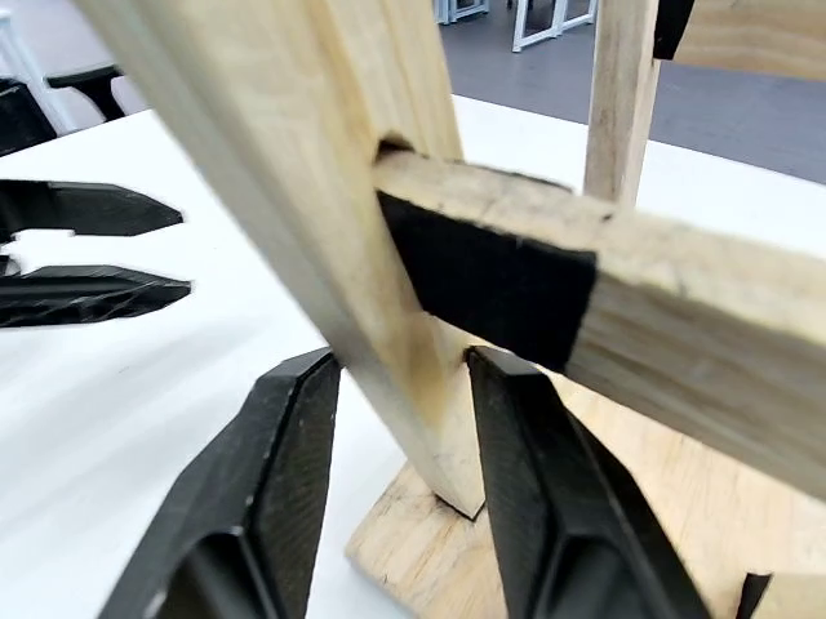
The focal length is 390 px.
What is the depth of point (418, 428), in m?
0.10
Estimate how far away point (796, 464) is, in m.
0.05
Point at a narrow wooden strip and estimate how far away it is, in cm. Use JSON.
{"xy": [704, 328], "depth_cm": 4.7}
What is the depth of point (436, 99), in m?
0.07
